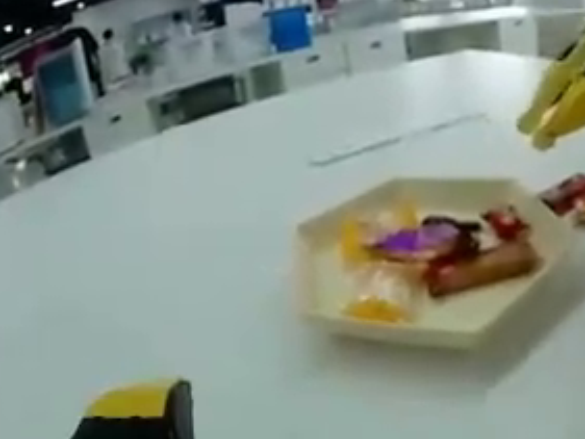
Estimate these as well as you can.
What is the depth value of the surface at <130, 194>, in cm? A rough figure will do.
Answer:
71 cm
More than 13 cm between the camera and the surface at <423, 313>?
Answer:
yes
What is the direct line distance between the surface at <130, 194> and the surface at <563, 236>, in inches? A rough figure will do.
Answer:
26 in
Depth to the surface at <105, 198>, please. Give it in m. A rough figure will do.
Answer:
0.73 m
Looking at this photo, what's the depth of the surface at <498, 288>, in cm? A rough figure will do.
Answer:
28 cm
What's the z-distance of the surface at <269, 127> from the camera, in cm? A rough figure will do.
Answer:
87 cm
